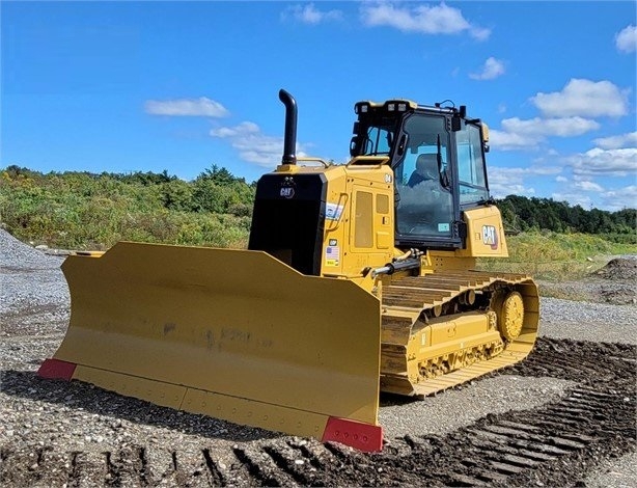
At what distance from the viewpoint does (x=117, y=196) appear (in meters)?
33.8

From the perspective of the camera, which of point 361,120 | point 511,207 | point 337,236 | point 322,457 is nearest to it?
point 322,457

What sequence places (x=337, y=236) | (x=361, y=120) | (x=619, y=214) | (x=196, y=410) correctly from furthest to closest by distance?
(x=619, y=214)
(x=361, y=120)
(x=337, y=236)
(x=196, y=410)

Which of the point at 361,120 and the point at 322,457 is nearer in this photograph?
the point at 322,457

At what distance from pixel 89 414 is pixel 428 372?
3.30 metres

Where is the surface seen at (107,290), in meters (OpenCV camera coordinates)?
(-2.06, 0.45, 6.55)

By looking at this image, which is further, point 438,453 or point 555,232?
point 555,232

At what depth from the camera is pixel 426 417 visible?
5.84m

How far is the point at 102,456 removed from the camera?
14.8 ft

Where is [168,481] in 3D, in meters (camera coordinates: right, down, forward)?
(-0.93, 1.47, 4.17)

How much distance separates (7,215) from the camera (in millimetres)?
24516

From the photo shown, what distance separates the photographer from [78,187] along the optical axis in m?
36.8

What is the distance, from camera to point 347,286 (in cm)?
521

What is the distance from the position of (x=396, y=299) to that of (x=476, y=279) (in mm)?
1400

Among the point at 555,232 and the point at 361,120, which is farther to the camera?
the point at 555,232

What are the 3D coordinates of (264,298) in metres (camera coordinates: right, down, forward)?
(-0.46, 0.46, 5.61)

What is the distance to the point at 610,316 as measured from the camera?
45.8 ft

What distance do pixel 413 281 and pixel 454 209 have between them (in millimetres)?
1219

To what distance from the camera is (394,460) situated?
15.3 feet

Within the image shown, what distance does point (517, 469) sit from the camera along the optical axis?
15.2 ft

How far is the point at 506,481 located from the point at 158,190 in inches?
1394

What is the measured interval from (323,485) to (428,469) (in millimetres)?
781

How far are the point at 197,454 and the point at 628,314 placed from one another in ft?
40.6
